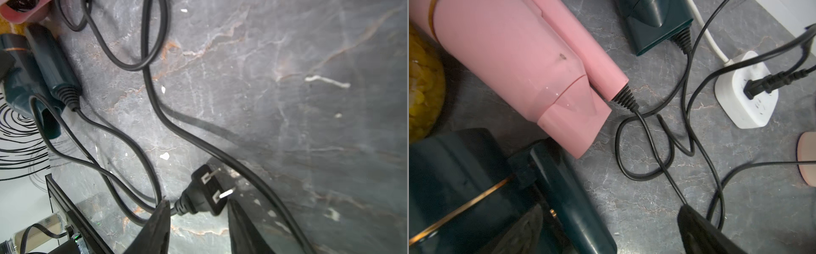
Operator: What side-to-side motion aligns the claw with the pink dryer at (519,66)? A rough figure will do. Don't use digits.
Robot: left: six centimetres
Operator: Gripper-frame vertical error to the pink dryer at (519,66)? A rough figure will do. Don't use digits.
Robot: up: eight centimetres
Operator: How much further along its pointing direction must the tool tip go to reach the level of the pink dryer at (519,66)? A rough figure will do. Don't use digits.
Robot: four centimetres
